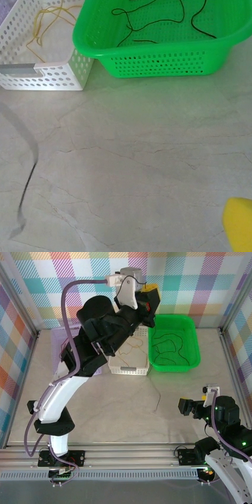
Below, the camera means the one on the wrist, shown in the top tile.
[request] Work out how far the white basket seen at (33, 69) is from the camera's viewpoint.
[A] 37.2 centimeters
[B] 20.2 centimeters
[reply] A
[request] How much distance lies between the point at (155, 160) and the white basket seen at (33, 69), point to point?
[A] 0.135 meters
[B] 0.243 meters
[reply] B
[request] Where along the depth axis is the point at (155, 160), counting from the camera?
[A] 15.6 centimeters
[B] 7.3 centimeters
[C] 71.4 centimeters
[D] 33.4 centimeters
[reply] D
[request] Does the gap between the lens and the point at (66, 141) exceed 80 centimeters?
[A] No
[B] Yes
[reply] A
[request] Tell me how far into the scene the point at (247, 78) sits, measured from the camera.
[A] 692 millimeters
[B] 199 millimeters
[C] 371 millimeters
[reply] C
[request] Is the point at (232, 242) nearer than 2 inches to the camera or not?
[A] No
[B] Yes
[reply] A
